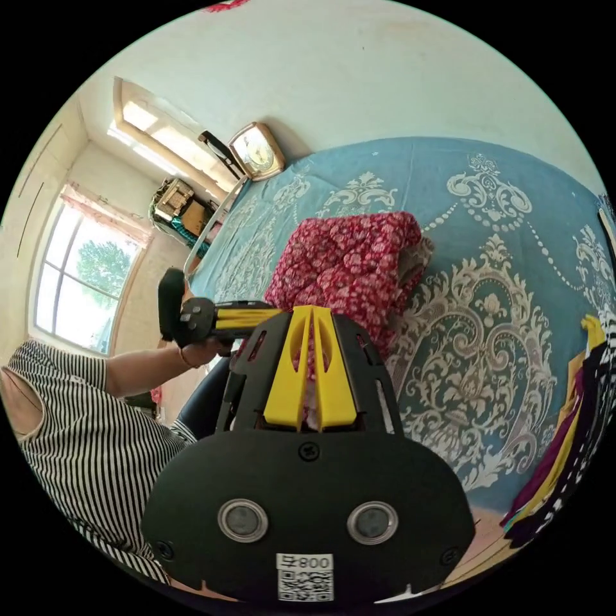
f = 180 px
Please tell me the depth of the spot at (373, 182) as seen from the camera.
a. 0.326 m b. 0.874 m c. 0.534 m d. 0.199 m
c
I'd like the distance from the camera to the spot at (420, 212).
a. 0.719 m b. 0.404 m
b
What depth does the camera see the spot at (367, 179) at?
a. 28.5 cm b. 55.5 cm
b
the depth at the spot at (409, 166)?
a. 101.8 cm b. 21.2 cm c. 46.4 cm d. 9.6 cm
c
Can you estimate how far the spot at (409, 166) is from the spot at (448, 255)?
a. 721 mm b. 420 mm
b
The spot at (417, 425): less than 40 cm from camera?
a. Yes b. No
a
